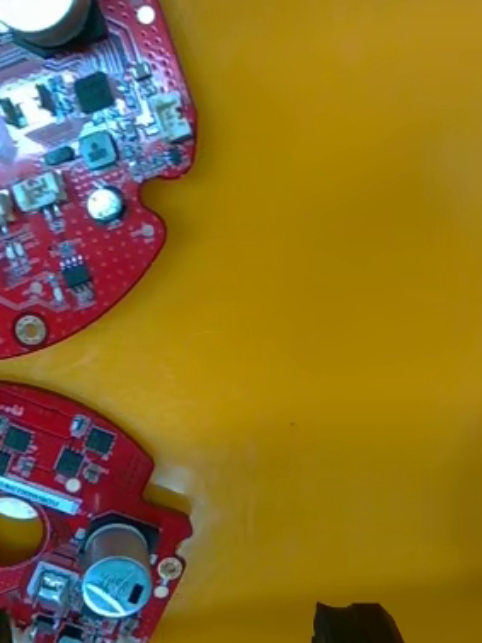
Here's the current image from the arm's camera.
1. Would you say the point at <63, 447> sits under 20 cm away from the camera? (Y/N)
Y
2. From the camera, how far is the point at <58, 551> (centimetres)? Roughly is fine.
16 cm
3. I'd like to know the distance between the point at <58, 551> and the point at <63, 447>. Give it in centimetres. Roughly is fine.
3 cm
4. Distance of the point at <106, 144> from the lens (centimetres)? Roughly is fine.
12 cm
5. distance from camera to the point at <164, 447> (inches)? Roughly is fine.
6 in
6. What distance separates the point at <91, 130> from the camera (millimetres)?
123 mm
